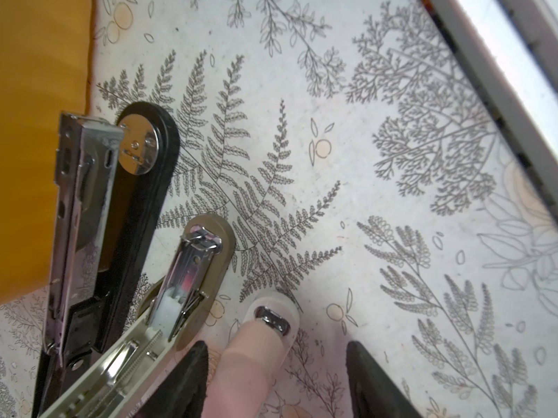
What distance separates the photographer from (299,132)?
0.360ft

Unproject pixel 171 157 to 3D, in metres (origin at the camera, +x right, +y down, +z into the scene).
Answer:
(-0.057, -0.025, 0.125)

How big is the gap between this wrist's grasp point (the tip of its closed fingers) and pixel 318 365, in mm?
41

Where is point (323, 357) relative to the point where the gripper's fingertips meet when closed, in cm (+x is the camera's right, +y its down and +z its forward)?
(2.4, 1.7, 2.6)

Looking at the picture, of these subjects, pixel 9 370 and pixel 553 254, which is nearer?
pixel 553 254

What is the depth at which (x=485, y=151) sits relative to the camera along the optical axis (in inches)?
3.58

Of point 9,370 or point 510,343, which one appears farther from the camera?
point 9,370

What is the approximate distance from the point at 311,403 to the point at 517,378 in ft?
0.304

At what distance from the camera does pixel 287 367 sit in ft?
0.407

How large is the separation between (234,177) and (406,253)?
0.088m

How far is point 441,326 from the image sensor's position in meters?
0.101

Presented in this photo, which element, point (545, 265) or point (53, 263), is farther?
point (53, 263)

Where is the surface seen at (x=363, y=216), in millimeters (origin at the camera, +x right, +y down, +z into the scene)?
(38, 3, 106)

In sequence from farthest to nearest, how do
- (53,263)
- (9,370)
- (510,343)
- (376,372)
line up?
(9,370) > (53,263) > (510,343) > (376,372)

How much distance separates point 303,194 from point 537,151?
3.46 inches

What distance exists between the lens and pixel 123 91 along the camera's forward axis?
0.439 ft

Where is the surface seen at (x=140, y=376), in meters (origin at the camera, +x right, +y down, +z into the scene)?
(-0.064, 0.072, 0.105)

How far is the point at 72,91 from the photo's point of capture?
0.127m

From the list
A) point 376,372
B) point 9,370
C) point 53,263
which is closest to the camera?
point 376,372

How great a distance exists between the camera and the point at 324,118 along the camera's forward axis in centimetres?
10.6

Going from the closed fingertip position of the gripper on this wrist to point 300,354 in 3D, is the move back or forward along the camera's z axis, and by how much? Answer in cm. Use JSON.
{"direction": "forward", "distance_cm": 2.9}

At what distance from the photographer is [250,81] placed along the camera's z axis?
0.113 metres

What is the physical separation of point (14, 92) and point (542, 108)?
209mm

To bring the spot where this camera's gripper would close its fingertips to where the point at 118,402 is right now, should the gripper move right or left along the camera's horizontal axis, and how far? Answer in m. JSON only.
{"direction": "left", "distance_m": 0.068}

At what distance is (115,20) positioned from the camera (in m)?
0.130
